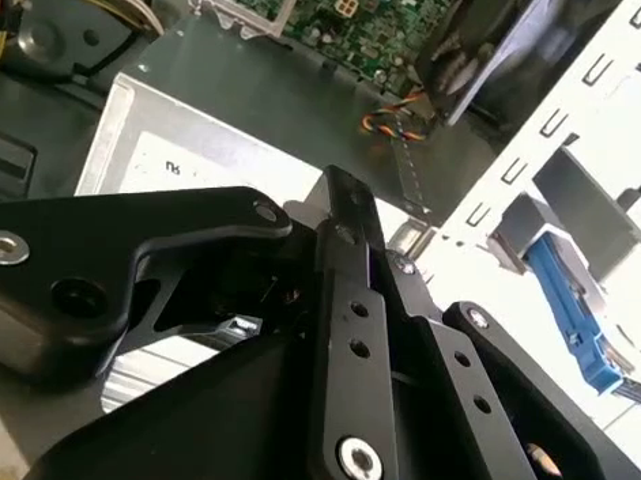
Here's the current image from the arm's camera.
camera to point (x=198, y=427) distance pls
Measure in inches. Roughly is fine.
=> 3 inches.
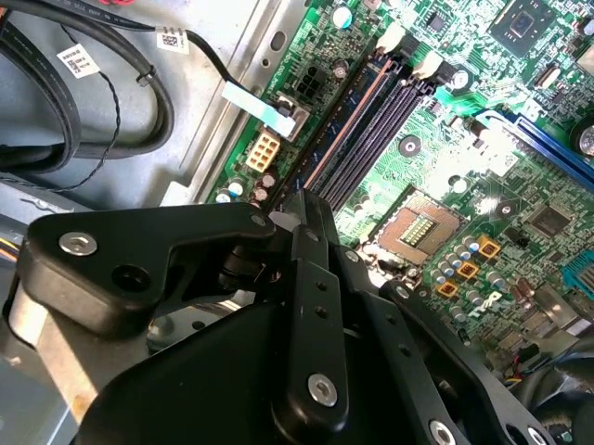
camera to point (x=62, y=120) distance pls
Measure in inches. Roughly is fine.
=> 6 inches.
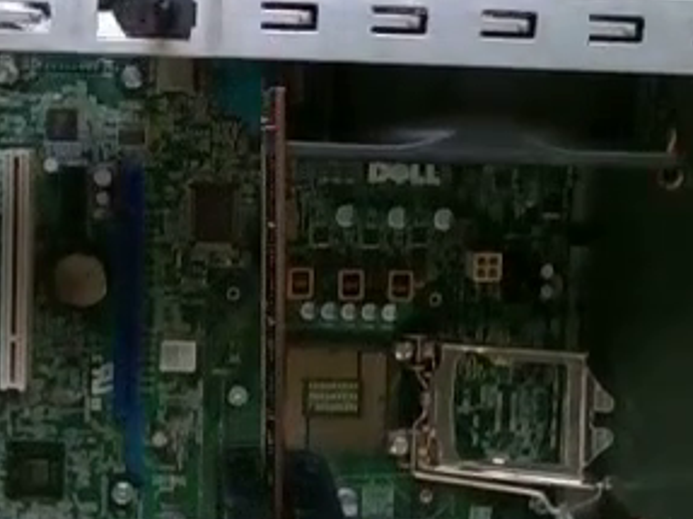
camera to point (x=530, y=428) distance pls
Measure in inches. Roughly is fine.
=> 15 inches.
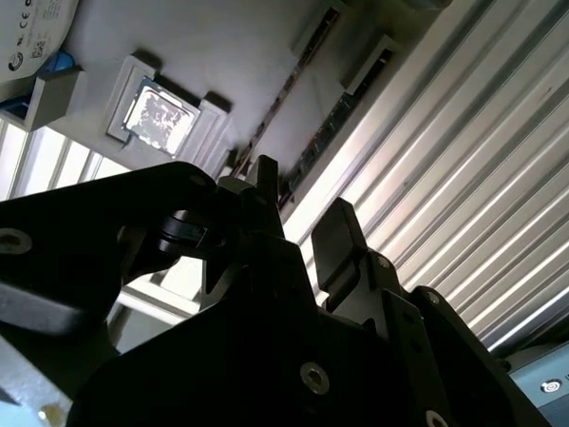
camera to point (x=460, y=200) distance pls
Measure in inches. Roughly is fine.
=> 11 inches.
